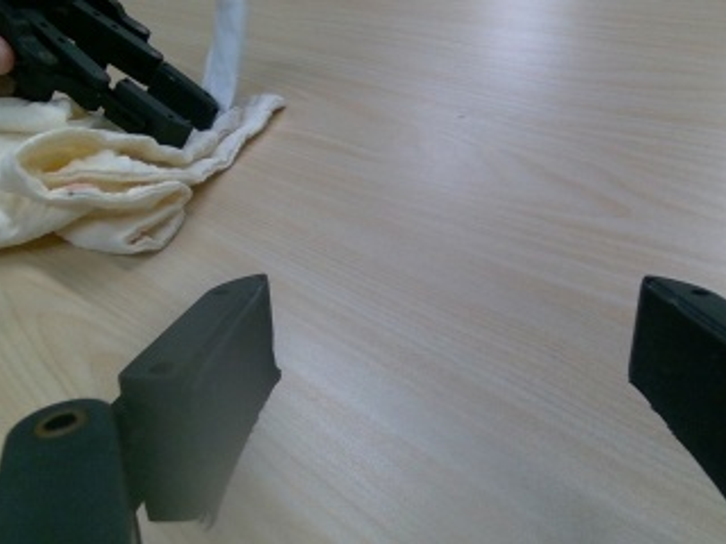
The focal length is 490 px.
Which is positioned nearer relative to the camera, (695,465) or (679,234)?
(695,465)

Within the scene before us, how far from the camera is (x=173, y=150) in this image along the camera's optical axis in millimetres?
260

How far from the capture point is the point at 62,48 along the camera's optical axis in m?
0.246

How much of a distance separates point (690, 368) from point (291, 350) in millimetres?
132

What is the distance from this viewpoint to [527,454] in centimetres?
13.7

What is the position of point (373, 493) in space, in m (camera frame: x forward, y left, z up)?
(0.139, -0.003, -0.062)

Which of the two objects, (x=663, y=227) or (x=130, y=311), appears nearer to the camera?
(x=663, y=227)

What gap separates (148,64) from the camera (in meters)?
0.293

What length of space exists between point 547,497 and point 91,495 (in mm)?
116

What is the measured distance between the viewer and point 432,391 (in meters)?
0.158

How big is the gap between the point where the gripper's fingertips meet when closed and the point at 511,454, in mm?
59

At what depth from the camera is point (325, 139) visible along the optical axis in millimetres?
281

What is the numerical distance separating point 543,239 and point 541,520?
10.9 cm

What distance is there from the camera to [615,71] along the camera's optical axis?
11.03 inches

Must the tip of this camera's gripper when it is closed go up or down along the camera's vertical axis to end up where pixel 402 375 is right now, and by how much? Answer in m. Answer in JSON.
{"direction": "down", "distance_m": 0.028}

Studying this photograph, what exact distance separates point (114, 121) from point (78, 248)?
0.220 feet

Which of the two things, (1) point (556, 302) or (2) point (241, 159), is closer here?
(1) point (556, 302)

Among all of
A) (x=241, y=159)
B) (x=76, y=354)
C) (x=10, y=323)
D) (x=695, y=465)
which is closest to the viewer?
(x=695, y=465)

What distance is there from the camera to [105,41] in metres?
0.288

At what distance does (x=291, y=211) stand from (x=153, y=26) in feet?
1.201

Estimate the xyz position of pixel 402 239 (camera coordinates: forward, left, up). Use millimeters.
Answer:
(211, -17, 14)

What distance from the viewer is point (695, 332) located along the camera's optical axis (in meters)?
0.075

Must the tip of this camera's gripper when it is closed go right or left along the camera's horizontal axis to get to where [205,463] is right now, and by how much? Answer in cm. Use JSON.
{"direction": "left", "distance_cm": 4.0}

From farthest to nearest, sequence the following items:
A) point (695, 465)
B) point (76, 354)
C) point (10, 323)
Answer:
point (10, 323), point (76, 354), point (695, 465)

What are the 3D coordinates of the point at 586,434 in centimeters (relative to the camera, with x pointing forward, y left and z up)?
(13.8, -6.5, -4.7)

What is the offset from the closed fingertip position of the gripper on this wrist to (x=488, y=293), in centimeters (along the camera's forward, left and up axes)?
(7.1, -2.8, -0.2)

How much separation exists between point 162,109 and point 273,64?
0.443ft
